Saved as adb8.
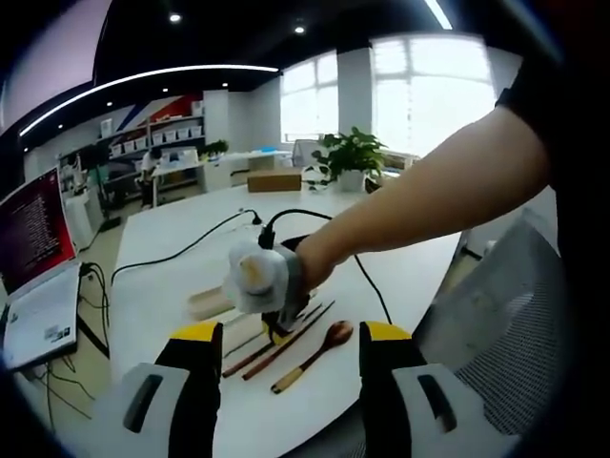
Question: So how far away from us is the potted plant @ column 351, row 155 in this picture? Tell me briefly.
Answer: About 1.007 meters.

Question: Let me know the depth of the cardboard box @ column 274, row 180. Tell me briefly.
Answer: The cardboard box @ column 274, row 180 sits about 1.046 meters away.

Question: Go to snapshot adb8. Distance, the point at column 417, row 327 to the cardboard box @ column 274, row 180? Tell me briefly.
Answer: They're about 0.938 meters apart.

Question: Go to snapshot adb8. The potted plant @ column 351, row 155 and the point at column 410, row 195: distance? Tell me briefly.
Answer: Around 0.937 meters.

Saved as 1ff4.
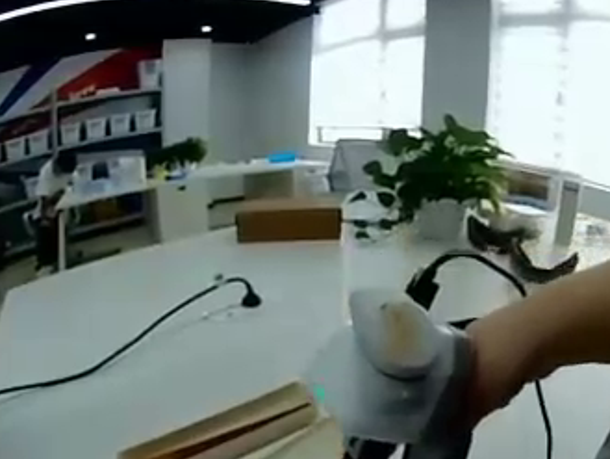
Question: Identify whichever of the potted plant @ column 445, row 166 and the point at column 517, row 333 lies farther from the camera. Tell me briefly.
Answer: The farther one is the potted plant @ column 445, row 166.

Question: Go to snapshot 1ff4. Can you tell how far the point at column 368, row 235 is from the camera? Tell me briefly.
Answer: The camera is 1.037 meters from the point at column 368, row 235.

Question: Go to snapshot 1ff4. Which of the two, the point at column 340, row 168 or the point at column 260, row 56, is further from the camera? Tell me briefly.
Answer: The farther one is the point at column 260, row 56.

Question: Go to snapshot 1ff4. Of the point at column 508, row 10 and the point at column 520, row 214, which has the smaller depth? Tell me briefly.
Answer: Should be the point at column 520, row 214.

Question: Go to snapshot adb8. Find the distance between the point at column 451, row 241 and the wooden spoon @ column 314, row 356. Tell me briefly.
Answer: approx 0.633 meters

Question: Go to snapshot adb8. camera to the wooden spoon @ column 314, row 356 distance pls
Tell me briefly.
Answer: 0.269 meters from the camera.

